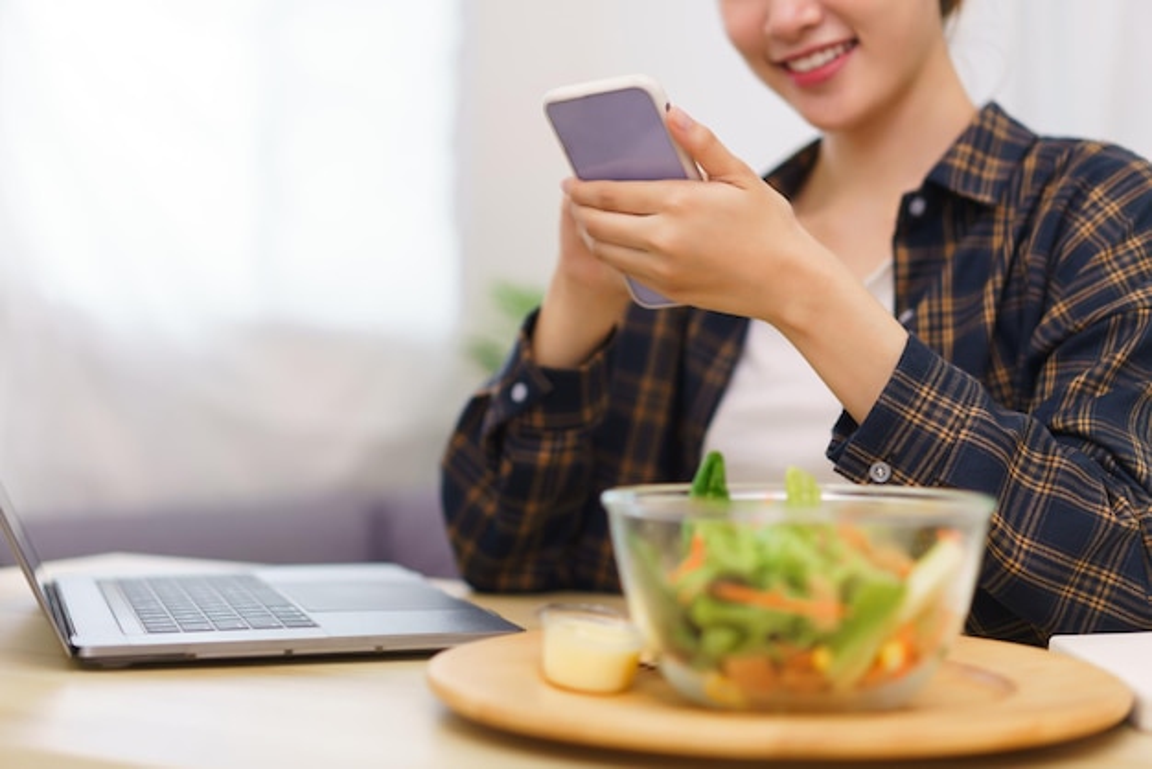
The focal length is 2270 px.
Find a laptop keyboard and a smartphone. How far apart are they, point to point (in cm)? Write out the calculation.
Laptop keyboard: at (208, 604), depth ≈ 145.6 cm
Smartphone: at (619, 140), depth ≈ 138.5 cm
Difference across the image ≈ 39.1 cm
Depth difference = 145.6 - 138.5 = 7.1 cm
Distance = √(difference across the image² + depth difference²) = √(39.1² + 7.1²) = 39.7 cm
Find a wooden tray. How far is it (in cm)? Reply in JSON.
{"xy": [670, 725], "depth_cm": 101.4}
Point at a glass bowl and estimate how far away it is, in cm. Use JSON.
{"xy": [797, 591], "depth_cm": 98.9}
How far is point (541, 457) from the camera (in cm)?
180.6
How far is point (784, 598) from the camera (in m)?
0.988
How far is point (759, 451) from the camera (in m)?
1.841
